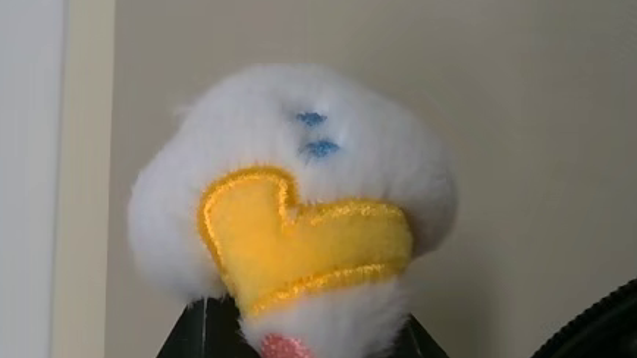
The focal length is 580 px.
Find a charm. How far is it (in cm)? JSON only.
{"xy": [297, 206], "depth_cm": 6.7}
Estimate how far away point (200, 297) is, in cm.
7.5
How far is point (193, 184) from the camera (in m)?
0.07
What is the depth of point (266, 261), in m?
0.07
